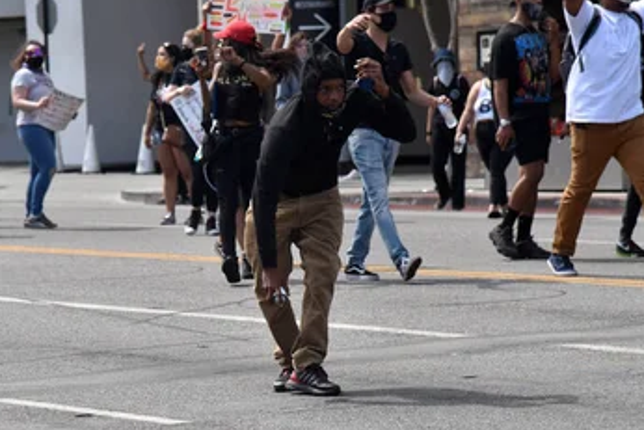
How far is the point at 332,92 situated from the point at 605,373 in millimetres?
1818

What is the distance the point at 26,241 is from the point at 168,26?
16.6 metres

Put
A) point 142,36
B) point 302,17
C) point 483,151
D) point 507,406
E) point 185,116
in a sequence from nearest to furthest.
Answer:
1. point 507,406
2. point 185,116
3. point 483,151
4. point 302,17
5. point 142,36

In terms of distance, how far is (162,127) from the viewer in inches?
759

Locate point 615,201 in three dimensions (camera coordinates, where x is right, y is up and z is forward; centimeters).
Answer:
(307, 14, 2100)

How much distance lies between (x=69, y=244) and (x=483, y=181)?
877 cm

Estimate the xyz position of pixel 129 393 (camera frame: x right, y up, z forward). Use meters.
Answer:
(-0.88, -0.81, 9.05)

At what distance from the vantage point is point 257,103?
12347mm

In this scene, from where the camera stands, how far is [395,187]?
2489 centimetres

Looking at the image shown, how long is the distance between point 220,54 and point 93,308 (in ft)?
6.50

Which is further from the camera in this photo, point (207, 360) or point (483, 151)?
point (483, 151)

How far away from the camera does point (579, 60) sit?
12726 mm

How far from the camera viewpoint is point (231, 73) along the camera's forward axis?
39.7 feet

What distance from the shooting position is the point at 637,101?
1273 cm

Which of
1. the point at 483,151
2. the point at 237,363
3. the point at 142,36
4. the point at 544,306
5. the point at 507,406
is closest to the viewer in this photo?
the point at 507,406

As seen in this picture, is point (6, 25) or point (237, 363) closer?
point (237, 363)

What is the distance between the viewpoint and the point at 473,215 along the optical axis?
20.3 m

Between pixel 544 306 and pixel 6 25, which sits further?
pixel 6 25

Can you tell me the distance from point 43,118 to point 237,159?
280 inches

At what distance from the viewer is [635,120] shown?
12.7 meters

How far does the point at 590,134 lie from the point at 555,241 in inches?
32.4

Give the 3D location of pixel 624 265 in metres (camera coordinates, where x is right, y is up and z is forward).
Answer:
(2.10, -0.35, 13.91)

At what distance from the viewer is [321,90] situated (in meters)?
8.80
